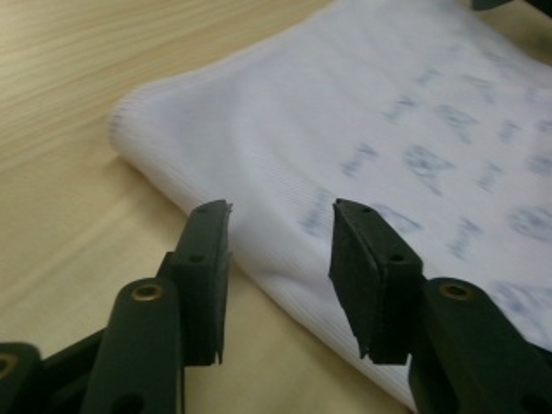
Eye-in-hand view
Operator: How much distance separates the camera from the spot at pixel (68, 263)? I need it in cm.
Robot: In camera coordinates, the spot at pixel (68, 263) has a depth of 12 centimetres.
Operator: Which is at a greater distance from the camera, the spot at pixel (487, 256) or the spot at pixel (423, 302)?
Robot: Of the two, the spot at pixel (487, 256) and the spot at pixel (423, 302), the farther is the spot at pixel (487, 256).
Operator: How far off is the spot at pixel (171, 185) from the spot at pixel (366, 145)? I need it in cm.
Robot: Taking depth into account, the spot at pixel (366, 145) and the spot at pixel (171, 185) are 11 centimetres apart.
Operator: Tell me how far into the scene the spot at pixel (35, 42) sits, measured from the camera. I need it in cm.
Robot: The spot at pixel (35, 42) has a depth from the camera of 16 centimetres.
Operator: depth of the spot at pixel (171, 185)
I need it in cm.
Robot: Measured from the camera, the spot at pixel (171, 185) is 14 centimetres away.
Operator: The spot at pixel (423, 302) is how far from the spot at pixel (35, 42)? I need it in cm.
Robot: Between the spot at pixel (35, 42) and the spot at pixel (423, 302), the distance is 19 centimetres.
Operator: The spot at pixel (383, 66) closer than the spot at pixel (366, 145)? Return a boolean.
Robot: False
